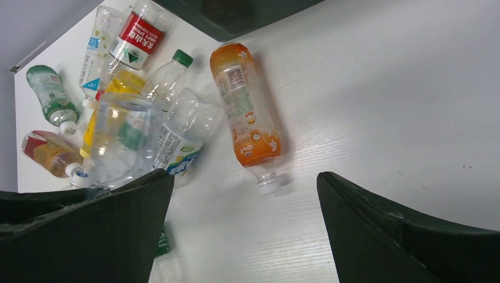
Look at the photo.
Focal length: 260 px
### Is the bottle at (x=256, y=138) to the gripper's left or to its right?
right

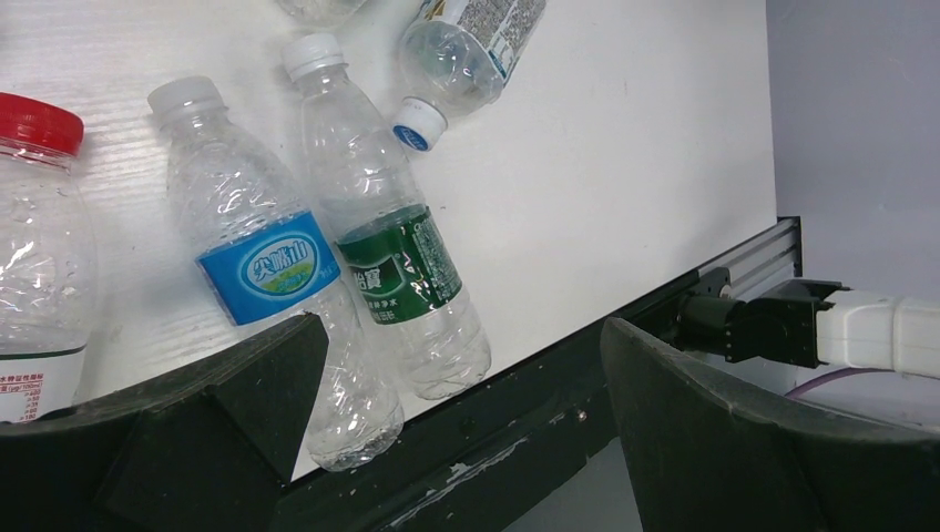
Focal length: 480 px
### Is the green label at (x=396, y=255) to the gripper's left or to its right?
left

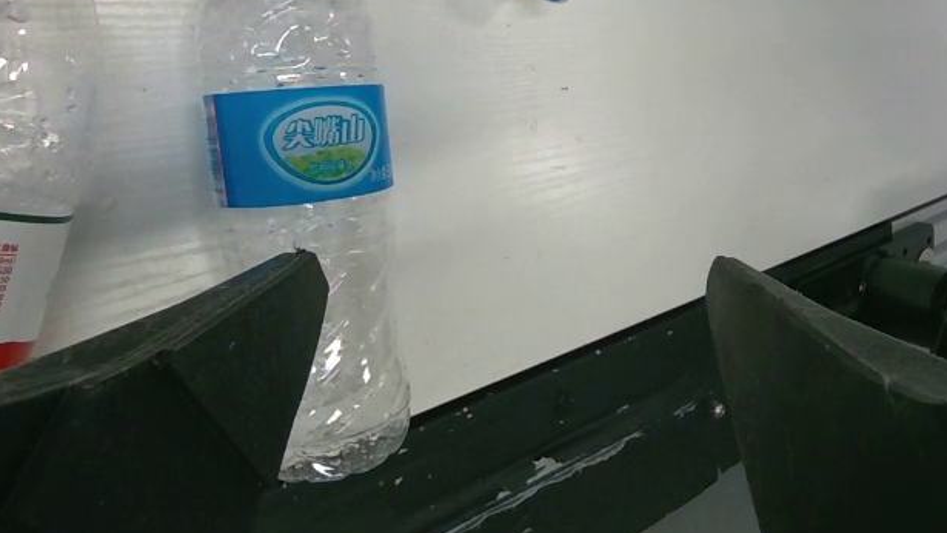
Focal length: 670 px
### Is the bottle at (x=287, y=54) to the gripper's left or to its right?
left

